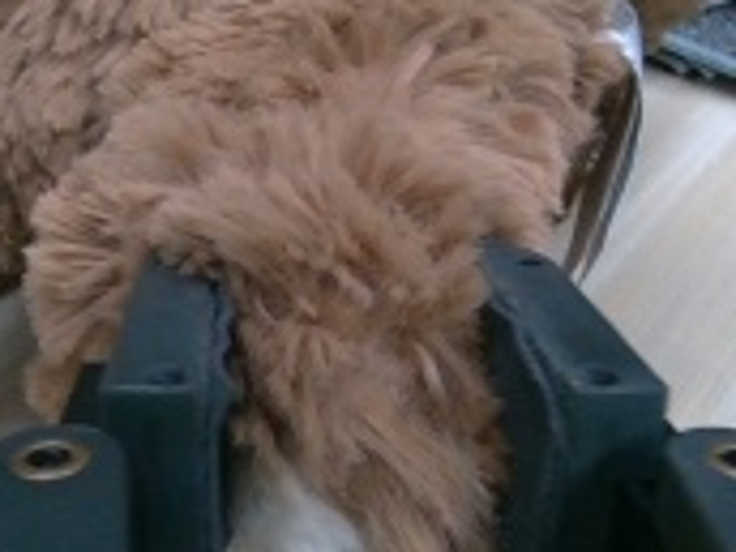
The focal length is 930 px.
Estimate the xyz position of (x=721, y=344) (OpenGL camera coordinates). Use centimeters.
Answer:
(10.3, -2.0, -28.9)

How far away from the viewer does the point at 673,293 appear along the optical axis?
0.966ft

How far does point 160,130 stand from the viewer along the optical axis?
0.357 feet

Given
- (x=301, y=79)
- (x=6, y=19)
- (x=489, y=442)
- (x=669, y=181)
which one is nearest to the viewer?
(x=489, y=442)

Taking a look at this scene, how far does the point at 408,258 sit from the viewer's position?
0.319 ft

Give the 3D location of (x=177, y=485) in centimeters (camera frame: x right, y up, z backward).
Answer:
(-1.6, -1.7, -7.6)

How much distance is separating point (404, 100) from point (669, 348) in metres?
0.18

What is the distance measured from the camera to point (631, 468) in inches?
3.11

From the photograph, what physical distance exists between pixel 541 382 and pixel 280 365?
0.03 metres

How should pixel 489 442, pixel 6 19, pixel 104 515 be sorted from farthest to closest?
1. pixel 6 19
2. pixel 489 442
3. pixel 104 515

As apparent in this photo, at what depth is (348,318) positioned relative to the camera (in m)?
0.09

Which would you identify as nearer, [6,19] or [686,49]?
[6,19]

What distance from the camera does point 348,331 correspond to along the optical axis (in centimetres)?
9.3

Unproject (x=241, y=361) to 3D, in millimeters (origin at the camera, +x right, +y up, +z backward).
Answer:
(-13, -9, -92)

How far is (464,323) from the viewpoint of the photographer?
0.10 metres

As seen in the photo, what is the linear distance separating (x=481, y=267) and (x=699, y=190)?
0.25 meters

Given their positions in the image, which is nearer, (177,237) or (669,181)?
(177,237)

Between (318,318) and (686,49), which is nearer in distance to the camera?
(318,318)

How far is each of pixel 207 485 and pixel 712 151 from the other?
0.31 m

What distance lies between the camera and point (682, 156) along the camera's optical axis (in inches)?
13.38

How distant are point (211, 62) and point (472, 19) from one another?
40mm

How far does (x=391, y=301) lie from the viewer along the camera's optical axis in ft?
0.31

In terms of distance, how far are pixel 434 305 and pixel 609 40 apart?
0.284 feet
